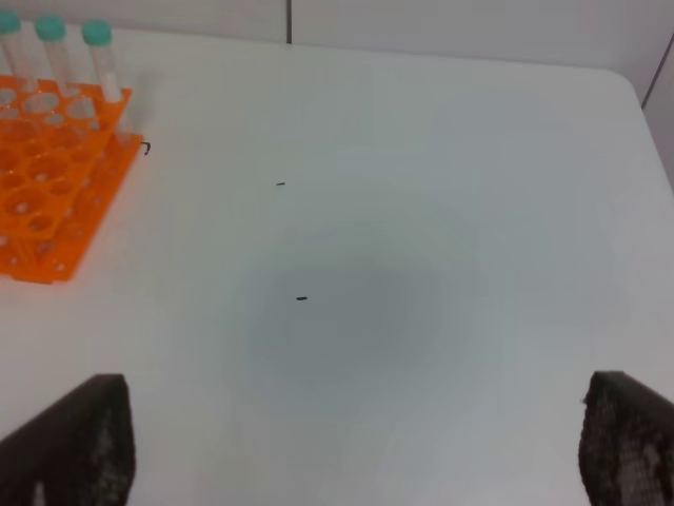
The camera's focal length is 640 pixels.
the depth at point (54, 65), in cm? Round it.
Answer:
50 centimetres
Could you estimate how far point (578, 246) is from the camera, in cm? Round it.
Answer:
52 centimetres
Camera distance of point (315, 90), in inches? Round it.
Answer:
25 inches
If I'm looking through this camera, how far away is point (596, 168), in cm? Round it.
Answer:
58 centimetres
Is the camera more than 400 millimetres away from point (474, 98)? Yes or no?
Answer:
Yes
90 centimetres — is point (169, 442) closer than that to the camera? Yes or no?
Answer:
Yes
